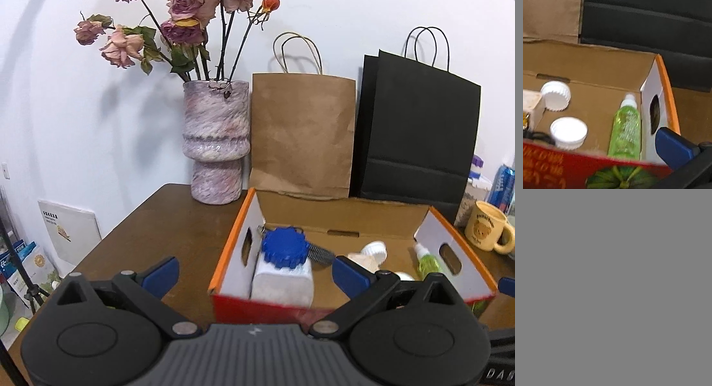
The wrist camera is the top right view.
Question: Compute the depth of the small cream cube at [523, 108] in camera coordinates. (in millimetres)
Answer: 260

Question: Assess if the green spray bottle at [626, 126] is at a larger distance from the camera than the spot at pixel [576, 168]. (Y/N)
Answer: Y

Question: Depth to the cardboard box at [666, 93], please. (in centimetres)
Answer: 26.7

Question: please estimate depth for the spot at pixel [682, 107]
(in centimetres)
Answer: 38.5

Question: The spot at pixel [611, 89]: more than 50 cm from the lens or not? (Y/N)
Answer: N

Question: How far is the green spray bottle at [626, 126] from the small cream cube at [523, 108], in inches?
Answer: 4.6

